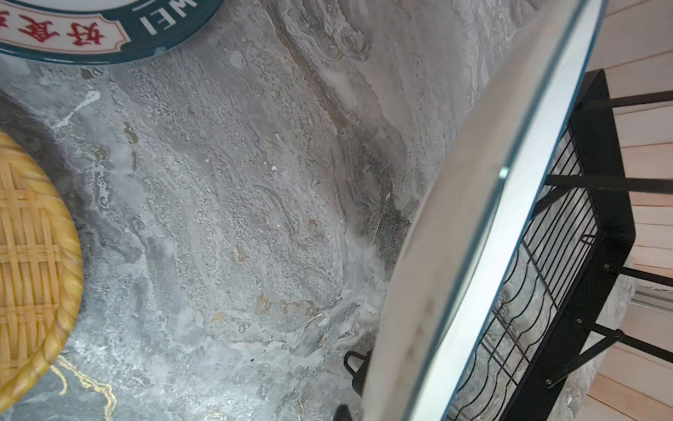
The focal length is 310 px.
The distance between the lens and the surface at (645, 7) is 37.5 cm.
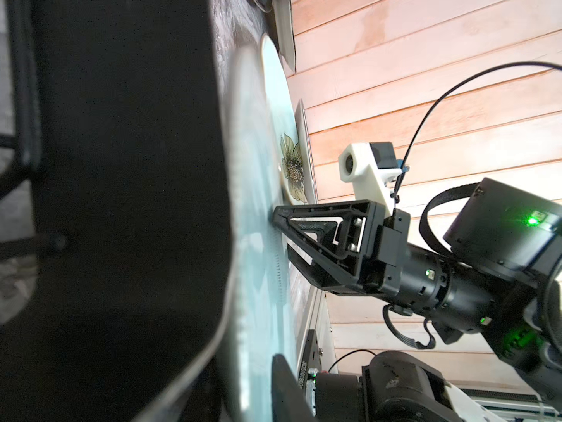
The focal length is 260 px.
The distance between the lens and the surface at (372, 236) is 21.8 cm.
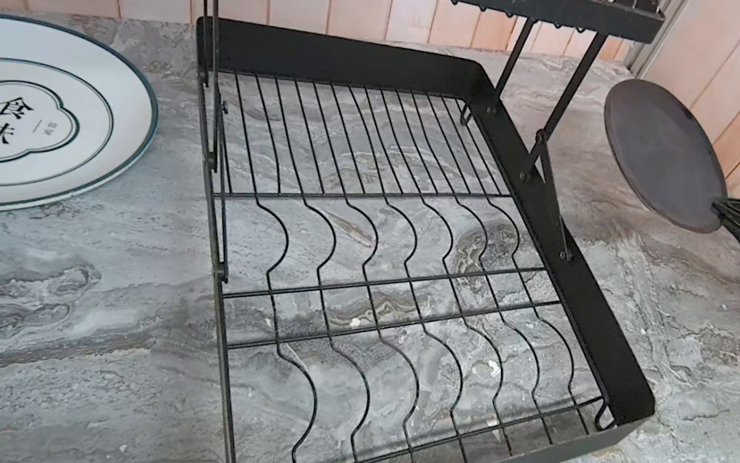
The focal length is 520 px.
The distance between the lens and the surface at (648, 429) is 40.6 cm.
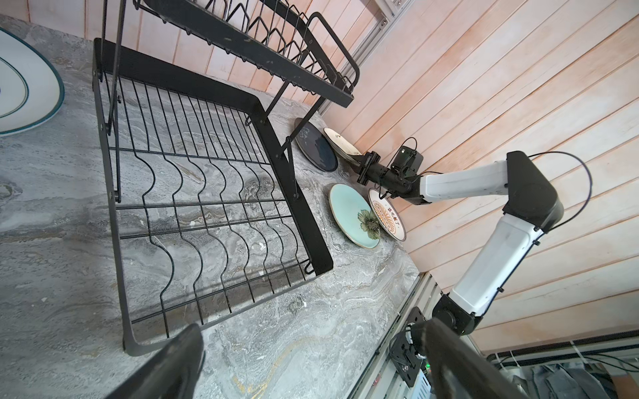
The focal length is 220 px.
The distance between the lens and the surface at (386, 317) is 52.4 cm.
